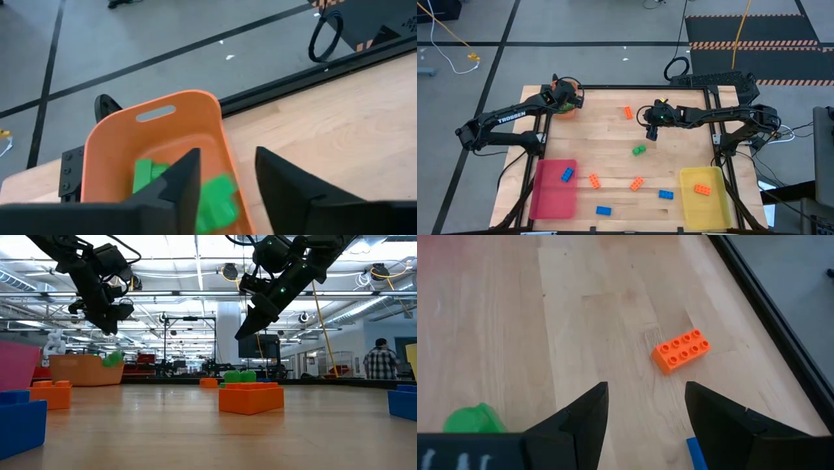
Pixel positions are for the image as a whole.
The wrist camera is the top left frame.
Prompt: At what distance from the camera does the orange tray at [111, 140] appear? Roughly is fine.
Response: Its depth is about 24 centimeters.

Prompt: Does pixel [233, 17] appear deeper in the image than pixel [170, 161]? Write 1 for yes and 0 for no.
Response: 1

Prompt: From pixel [173, 144], how far is the orange tray at [111, 140]? Roughly is fine.
Response: Looks like 7 centimeters.

Prompt: Estimate how far from the lens pixel [6, 114] is. Roughly is fine.
Response: It's roughly 157 centimeters from the lens.

Prompt: What's the range from the camera to pixel [192, 44]? Roughly is fine.
Response: Close to 161 centimeters.

Prompt: Estimate the distance between the camera and pixel [367, 20]. Roughly is fine.
Response: Close to 124 centimeters.

Prompt: Relative to the camera, is pixel [173, 144] farther off than pixel [60, 64]? Write 1 for yes and 0 for no.
Response: 0

